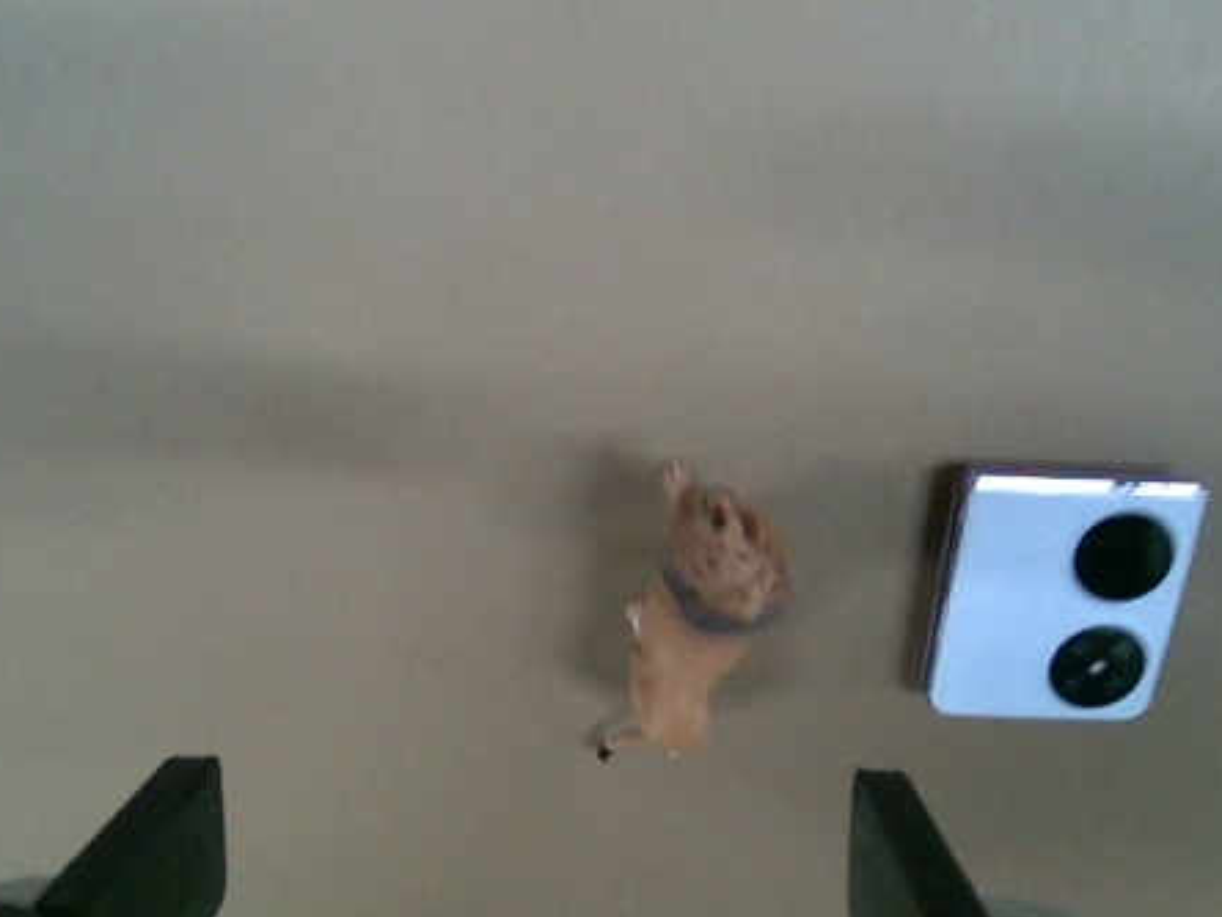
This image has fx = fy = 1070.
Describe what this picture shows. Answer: A toy lion and a pale phone with two round black camera lenses lie on a plain greyish-beige surface, with two dark gripper fingers at the bottom edge.
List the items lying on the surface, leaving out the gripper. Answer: A toy lion and a phone
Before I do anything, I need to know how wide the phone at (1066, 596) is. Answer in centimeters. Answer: 7.4
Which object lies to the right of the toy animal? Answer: A pale folded phone
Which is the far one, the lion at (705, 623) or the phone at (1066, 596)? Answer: phone
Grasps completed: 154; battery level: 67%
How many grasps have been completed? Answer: 154 grasps have been completed.
